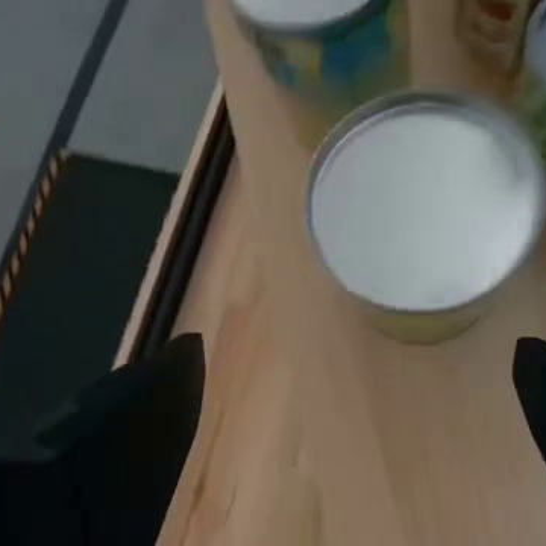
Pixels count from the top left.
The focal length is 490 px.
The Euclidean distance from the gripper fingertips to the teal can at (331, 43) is 118 mm.
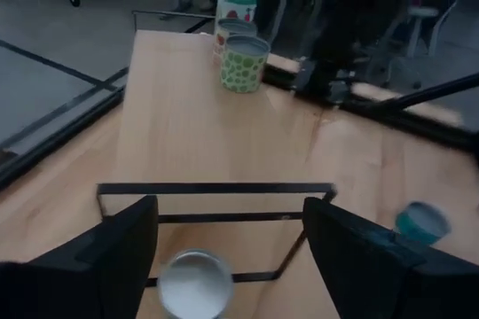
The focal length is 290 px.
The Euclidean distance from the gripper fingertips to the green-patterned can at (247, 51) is 318 mm.
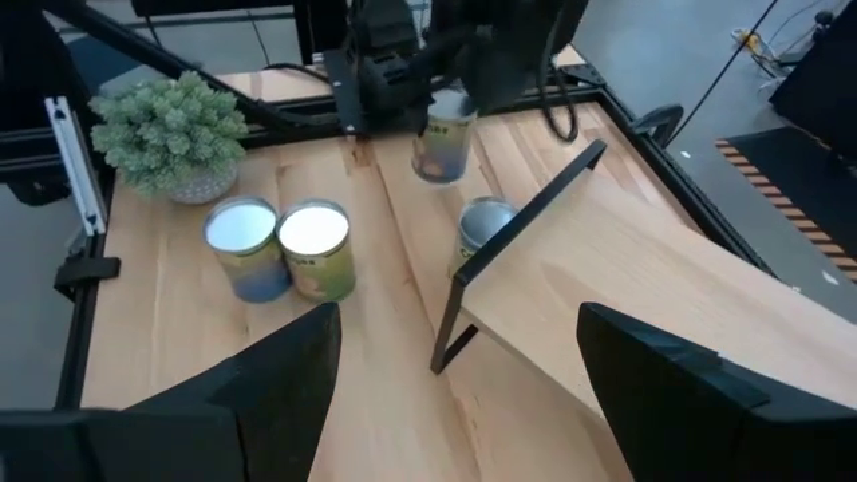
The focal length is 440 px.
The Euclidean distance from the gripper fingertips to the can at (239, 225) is 350 mm.
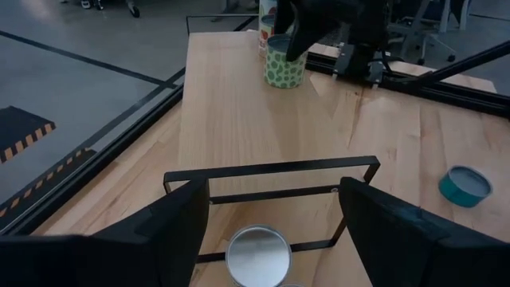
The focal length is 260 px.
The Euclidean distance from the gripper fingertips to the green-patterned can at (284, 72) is 302 mm.
